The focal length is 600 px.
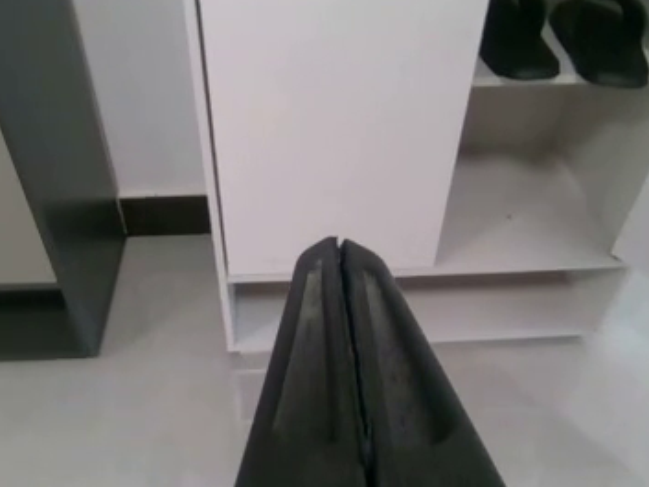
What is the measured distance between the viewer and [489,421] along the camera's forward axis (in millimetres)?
688

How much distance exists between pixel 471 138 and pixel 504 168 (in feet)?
0.22

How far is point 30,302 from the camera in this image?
73.3cm

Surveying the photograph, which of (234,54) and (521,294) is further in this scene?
(521,294)

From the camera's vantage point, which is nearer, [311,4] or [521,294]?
[311,4]

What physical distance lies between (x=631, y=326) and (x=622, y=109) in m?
0.29

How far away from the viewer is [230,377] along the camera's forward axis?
71.1 cm

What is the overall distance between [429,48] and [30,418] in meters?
0.58

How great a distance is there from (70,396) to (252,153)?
0.37m

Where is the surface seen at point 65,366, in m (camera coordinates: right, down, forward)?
(-0.323, 0.153, 0.714)

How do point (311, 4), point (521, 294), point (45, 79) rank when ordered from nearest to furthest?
point (311, 4), point (45, 79), point (521, 294)

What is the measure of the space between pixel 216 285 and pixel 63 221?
0.25 m

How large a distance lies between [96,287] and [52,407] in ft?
0.51

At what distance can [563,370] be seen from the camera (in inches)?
29.42

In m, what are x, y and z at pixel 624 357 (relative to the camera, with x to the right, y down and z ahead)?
(0.379, 0.146, 0.767)

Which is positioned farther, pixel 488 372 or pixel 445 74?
pixel 488 372

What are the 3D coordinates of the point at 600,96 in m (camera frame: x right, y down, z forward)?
(0.330, -0.175, 0.746)

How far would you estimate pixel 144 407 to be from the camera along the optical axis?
2.220 feet

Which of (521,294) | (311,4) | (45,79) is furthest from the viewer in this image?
(521,294)

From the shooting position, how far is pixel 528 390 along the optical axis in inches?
28.45

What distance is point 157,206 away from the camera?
887mm

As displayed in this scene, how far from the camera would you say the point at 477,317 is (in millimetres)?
762

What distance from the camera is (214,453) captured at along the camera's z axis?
636 millimetres
